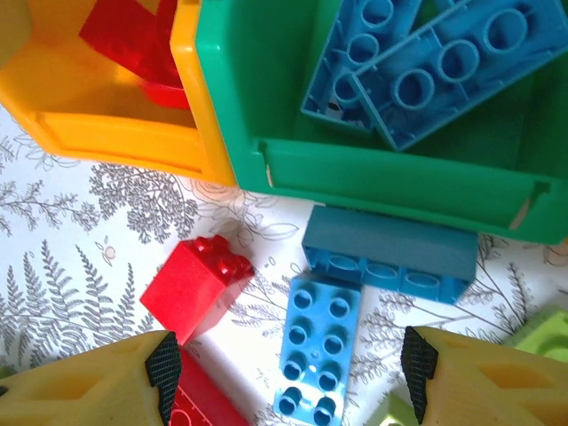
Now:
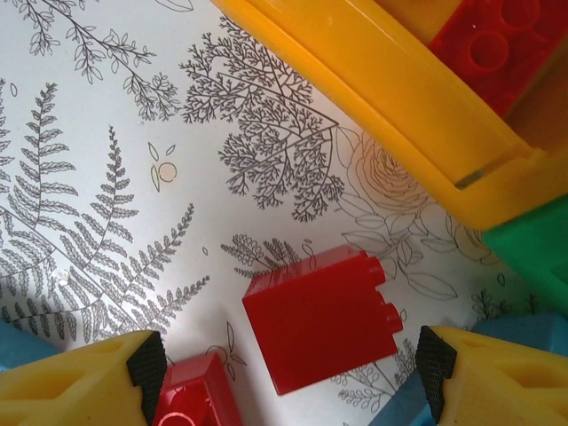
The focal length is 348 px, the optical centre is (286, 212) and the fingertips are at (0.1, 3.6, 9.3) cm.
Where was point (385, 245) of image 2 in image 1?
[236, 222]
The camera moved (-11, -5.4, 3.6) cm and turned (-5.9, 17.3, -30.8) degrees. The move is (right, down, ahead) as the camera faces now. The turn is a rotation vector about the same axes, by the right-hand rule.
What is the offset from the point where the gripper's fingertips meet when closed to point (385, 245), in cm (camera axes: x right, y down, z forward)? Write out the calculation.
In image 1: (236, 222)
Lens distortion: small
Without the rotation = (236, 222) rotated by (5.9, -17.3, 30.8) degrees = (137, 127)
Parallax in x = 137 − 385 = -248 px
Pixels from centre = 137 − 286 = -149 px
Depth = (focal length × move right − pixels from centre × move ahead) / parallax = (348 × (-11) − (-149) × 3.6) / (-248) = (-3828 − (-536.4)) / (-248) = -3291.6 / (-248) = 13.3 cm
Right of the camera = (x − centre x) × depth / focal length = (385 − 286) × 13.3 / 348 = 3.8 cm
Down from the camera = (y − centre y) × depth / focal length = (245 − 212) × 13.3 / 348 = 1.3 cm
From the fingertips = (right, down, depth) − fingertips = (3.8, 1.3, 13.3) − (0.1, 3.6, 9.3) = (3.7, -2.3, 4.0) cm
Would the fingertips close on that exact spot? no
